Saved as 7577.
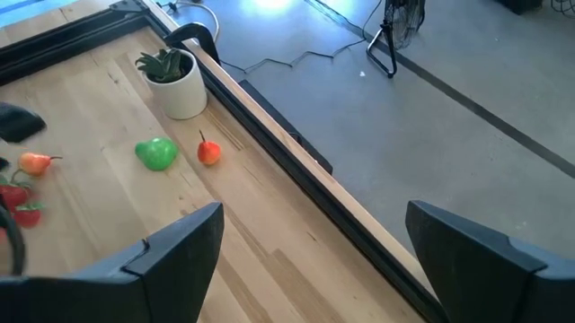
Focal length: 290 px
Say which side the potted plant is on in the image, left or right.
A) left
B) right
A
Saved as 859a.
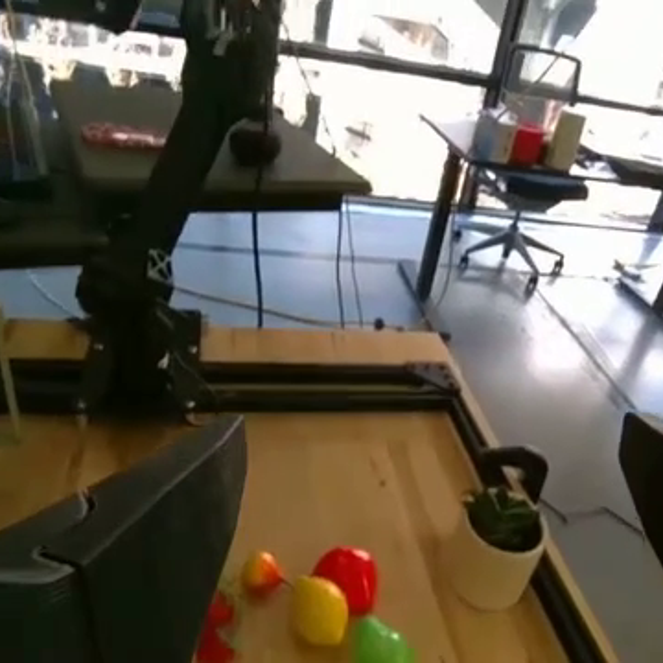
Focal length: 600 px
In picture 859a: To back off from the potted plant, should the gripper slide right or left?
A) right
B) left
B
